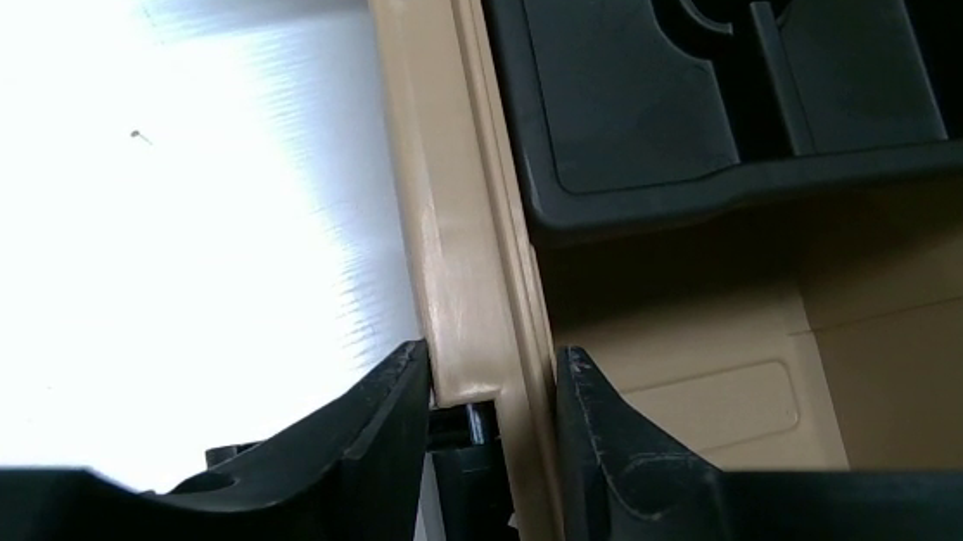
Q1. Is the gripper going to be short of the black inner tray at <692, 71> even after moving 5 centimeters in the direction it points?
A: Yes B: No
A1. A

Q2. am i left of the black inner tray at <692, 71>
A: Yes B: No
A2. A

